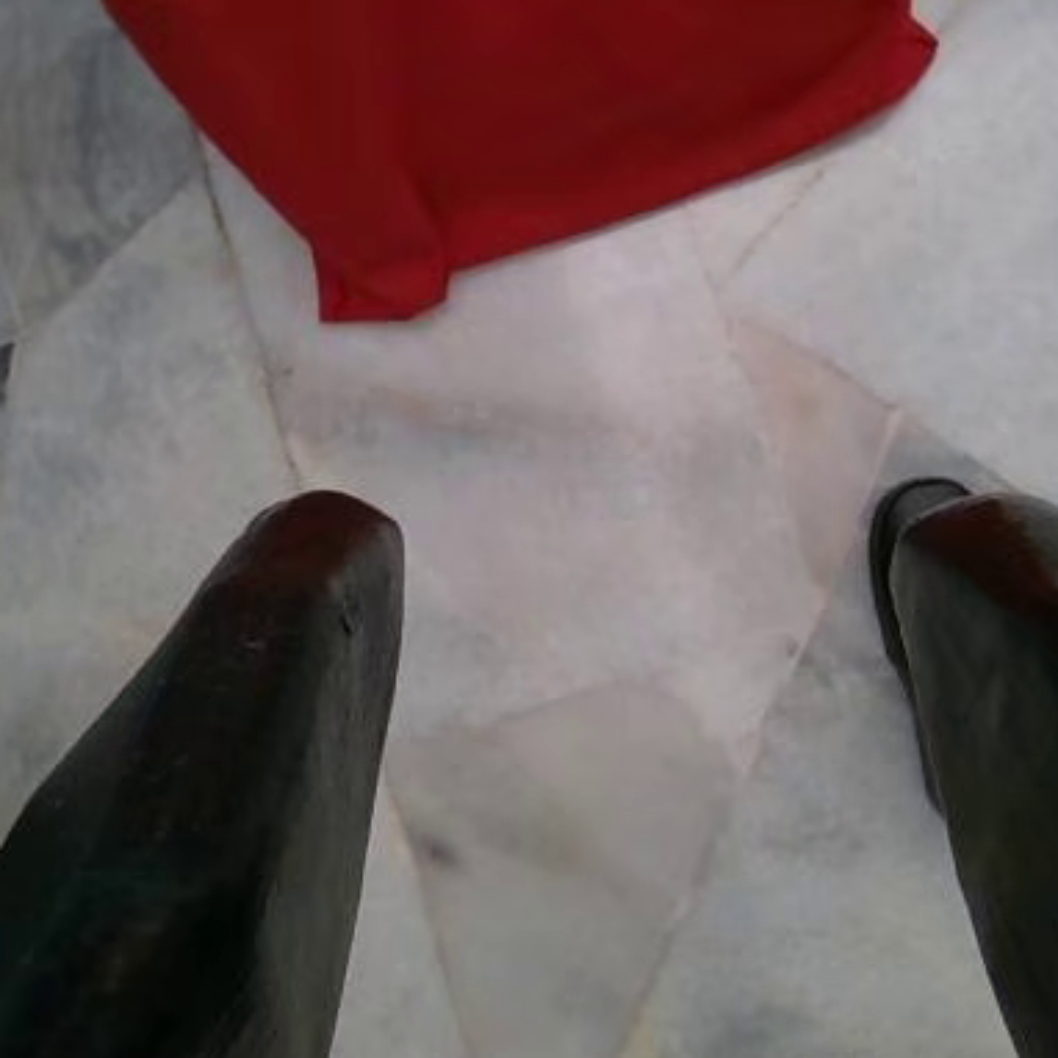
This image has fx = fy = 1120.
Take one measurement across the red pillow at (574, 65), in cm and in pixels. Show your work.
Actual span ~ 39.1 cm
Edges: (153, 65), (926, 65)
Span in pixels = 926 - 153 = 773 px
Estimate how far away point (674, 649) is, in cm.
63.4
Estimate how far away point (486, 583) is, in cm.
64.6
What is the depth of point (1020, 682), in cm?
7.6
